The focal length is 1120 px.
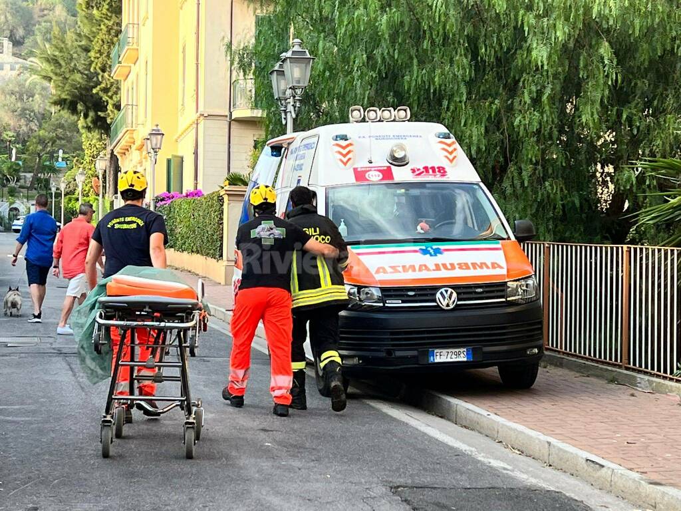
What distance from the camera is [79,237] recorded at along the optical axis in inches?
637

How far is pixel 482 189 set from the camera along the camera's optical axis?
11617 millimetres

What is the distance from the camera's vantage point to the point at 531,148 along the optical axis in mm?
14516

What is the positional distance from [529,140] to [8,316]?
897 centimetres

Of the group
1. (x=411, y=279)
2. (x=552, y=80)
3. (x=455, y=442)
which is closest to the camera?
(x=455, y=442)

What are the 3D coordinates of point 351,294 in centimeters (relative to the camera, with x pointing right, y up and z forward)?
(10, -35, 1005)

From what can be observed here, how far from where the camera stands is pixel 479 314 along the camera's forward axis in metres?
10.0

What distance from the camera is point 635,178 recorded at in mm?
14594

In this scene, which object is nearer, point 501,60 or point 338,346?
point 338,346

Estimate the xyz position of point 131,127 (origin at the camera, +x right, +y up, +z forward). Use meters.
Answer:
(-9.40, 5.75, 50.41)

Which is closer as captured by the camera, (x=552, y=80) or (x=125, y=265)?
(x=125, y=265)

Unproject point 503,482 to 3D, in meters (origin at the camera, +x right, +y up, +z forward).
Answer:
(1.03, -1.43, 7.07)

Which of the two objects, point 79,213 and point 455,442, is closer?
point 455,442

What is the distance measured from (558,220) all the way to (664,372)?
487cm

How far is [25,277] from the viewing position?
99.7ft

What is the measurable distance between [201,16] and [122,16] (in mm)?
24550

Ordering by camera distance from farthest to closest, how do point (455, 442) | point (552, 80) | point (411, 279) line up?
1. point (552, 80)
2. point (411, 279)
3. point (455, 442)

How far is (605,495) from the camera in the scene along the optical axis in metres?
6.95

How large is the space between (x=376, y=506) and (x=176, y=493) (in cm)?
115

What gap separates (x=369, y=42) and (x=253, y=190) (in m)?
6.97

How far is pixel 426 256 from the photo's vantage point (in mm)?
10273

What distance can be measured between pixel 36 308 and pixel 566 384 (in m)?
9.30

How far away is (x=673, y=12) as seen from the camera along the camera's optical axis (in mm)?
14164
